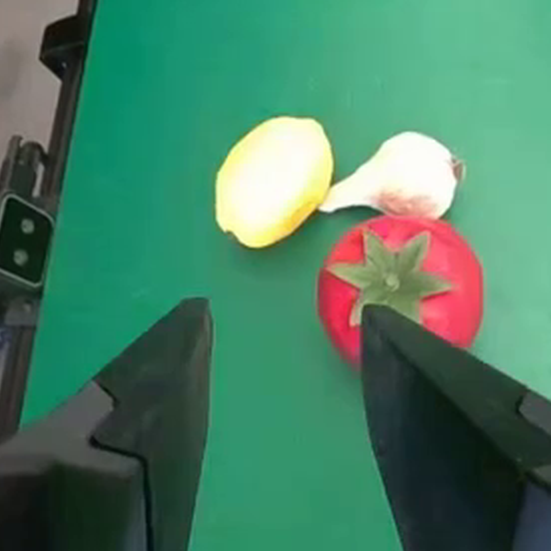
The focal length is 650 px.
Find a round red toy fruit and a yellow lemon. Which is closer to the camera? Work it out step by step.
Round red toy fruit: pixel (402, 264), depth ≈ 24.8 cm
Yellow lemon: pixel (274, 178), depth ≈ 30.0 cm
Depths: 24.8 < 30.0
Closer to the camera: round red toy fruit
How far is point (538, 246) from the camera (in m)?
0.29
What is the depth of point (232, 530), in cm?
28.8
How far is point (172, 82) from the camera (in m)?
0.39
